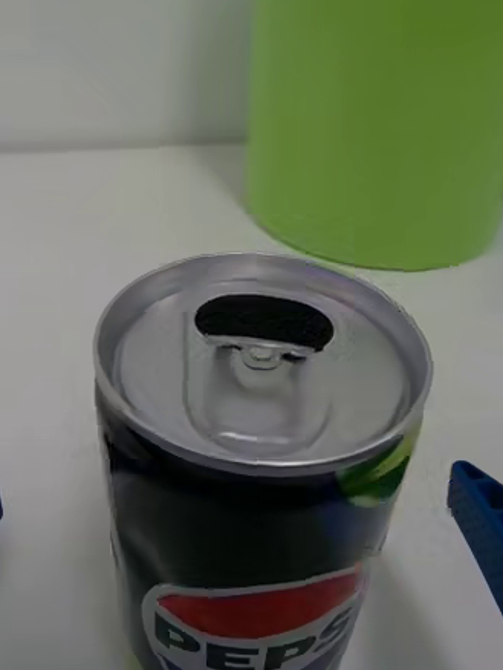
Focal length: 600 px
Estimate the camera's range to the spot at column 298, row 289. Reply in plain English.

Around 112 millimetres.

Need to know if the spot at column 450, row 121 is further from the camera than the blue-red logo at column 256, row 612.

yes

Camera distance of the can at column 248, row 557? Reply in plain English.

That's 86 millimetres.

